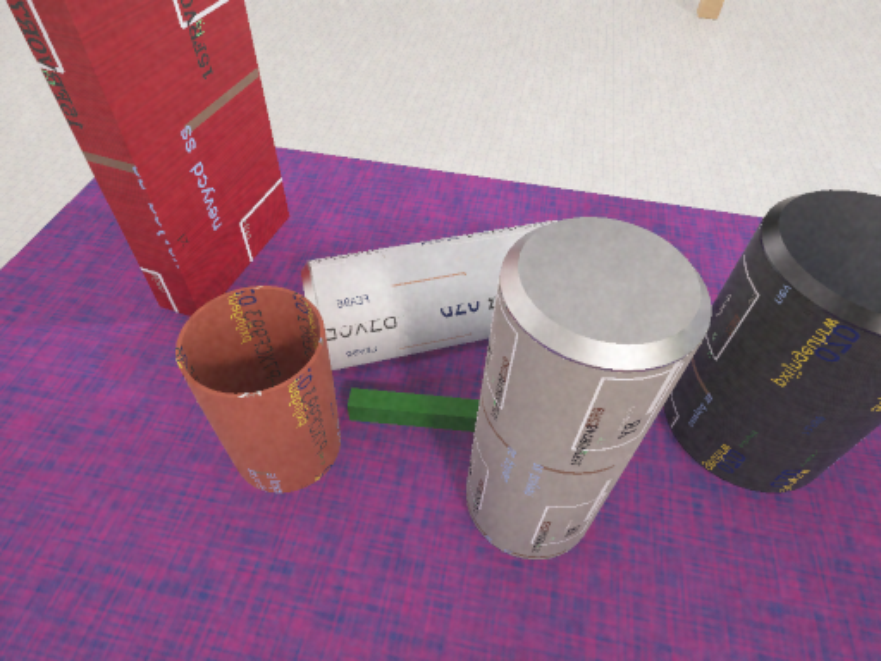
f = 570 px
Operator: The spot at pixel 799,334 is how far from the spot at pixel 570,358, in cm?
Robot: 10
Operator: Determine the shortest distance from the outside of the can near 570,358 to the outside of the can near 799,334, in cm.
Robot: 5
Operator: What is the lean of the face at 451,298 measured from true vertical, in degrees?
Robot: 41
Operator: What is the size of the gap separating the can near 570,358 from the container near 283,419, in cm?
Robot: 6
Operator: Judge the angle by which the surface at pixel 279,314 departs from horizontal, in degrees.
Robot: 89
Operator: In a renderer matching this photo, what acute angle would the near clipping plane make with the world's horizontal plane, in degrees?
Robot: 40
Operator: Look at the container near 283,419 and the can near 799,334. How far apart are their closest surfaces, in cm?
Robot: 15
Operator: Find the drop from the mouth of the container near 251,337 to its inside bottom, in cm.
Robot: 7
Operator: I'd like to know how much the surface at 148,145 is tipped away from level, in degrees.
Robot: 90
